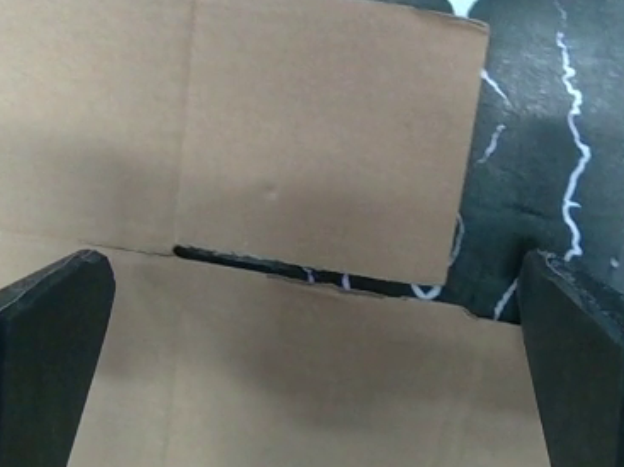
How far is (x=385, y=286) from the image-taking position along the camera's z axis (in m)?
0.158

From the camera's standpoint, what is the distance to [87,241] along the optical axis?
6.47 inches

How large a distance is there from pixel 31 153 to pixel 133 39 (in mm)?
34

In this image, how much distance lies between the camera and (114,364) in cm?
17.0

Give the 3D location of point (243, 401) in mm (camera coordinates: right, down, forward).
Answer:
(-15, 37, 168)

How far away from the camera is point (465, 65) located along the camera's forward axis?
5.67 inches

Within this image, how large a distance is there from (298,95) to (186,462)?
0.287 feet

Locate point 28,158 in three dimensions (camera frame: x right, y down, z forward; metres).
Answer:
(-0.061, -0.016, 0.162)

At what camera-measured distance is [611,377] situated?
100 mm

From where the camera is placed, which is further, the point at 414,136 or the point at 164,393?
the point at 164,393

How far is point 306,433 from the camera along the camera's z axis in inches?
6.59

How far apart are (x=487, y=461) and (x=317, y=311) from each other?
5.0 centimetres

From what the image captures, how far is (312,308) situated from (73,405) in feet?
0.168

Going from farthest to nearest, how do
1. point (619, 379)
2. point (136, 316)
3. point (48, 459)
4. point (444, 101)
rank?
point (136, 316), point (444, 101), point (48, 459), point (619, 379)

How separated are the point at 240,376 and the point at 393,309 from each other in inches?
1.47

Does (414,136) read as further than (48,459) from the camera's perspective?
Yes

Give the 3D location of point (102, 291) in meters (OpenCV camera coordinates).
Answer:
(-0.042, 0.011, 0.151)

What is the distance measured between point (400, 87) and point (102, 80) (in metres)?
0.063

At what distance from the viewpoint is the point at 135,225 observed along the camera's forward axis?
0.162m

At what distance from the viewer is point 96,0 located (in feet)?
0.498

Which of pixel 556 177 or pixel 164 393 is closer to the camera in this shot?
pixel 556 177

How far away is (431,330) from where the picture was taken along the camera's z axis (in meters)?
0.158

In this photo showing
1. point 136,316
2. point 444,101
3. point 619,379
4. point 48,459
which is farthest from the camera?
point 136,316
